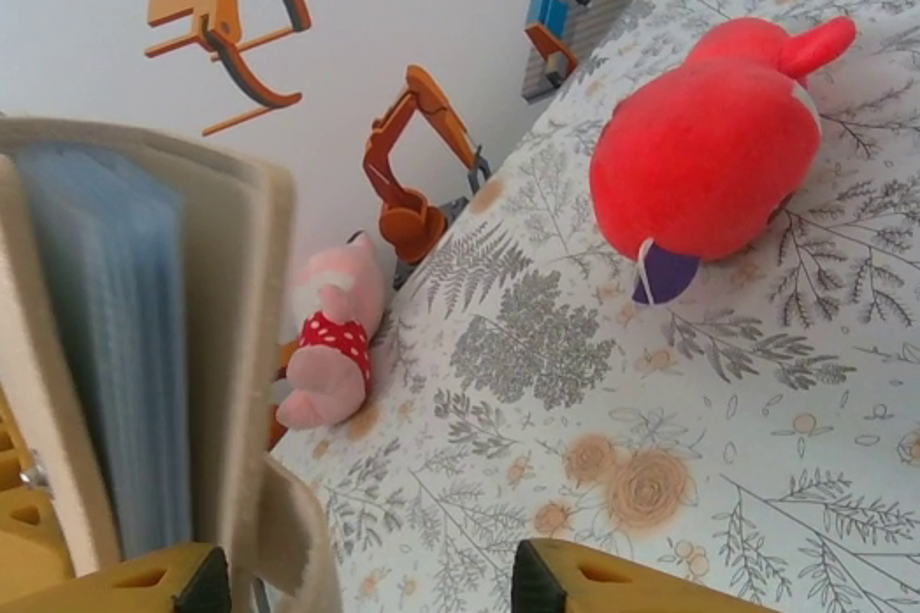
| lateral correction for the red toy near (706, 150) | Right. |
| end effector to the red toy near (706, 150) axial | 253 mm. |
